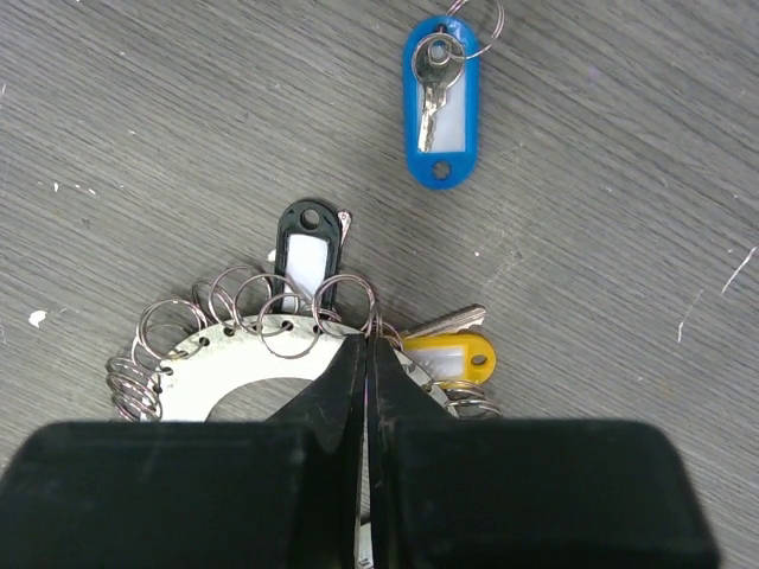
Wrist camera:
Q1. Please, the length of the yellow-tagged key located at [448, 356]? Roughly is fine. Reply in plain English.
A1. A ruler laid along the yellow-tagged key located at [448, 356] would read about 3 cm.

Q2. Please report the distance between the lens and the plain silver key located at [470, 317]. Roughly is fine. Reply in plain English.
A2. Looking through the camera, the plain silver key located at [470, 317] is about 17 cm away.

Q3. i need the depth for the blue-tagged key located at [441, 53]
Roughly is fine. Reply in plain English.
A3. From the lens, the blue-tagged key located at [441, 53] is about 13 cm away.

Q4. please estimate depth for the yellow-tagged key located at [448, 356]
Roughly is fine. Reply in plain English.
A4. Relative to the camera, the yellow-tagged key located at [448, 356] sits at a depth of 17 cm.

